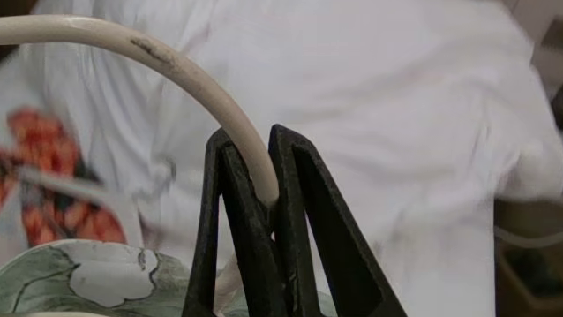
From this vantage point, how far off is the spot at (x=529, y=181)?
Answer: 1.164 metres
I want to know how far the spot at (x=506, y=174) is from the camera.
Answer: 1.055 metres
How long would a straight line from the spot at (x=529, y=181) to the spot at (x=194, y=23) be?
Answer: 0.715 metres
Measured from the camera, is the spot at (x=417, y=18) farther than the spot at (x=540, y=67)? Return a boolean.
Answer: false
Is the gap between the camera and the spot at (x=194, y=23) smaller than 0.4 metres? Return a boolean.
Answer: false
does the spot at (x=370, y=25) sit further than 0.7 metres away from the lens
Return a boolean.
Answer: true
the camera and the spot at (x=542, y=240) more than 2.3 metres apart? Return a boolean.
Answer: false
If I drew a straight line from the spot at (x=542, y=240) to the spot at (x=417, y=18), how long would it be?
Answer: 0.725 metres
